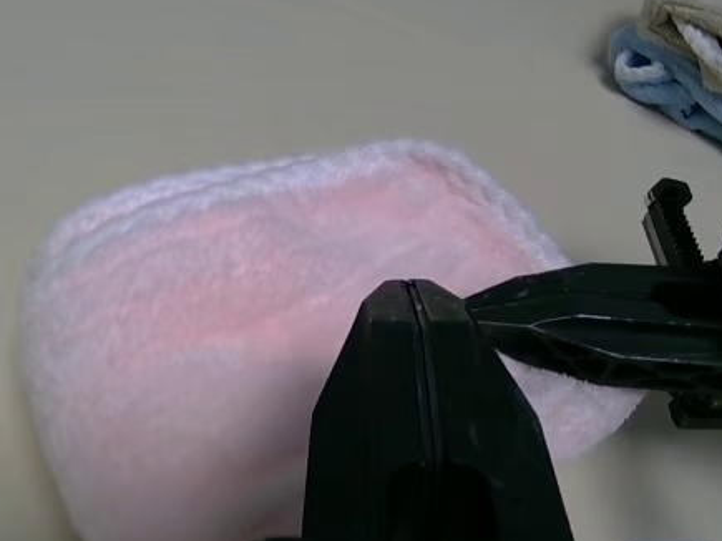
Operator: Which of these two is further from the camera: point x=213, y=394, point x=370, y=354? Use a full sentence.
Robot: Checking point x=213, y=394 against point x=370, y=354, the farther from the camera turns out to be point x=213, y=394.
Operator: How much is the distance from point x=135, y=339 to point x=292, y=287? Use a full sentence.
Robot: The distance separating point x=135, y=339 and point x=292, y=287 is roughly 1.7 inches.
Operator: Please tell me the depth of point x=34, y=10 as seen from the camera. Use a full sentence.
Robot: Point x=34, y=10 is at a depth of 12.4 inches.
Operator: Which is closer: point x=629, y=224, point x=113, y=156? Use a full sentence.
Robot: Comparing how far point x=629, y=224 and point x=113, y=156 are from the camera, the nearer is point x=113, y=156.
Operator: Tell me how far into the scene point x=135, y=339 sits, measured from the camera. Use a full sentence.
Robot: Measured from the camera, point x=135, y=339 is 6.2 inches away.
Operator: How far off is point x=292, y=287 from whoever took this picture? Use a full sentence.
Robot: Point x=292, y=287 lies at roughly 7.1 inches from the camera.
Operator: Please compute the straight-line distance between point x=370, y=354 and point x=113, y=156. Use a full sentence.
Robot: As the crow flies, point x=370, y=354 to point x=113, y=156 is 8.2 inches.
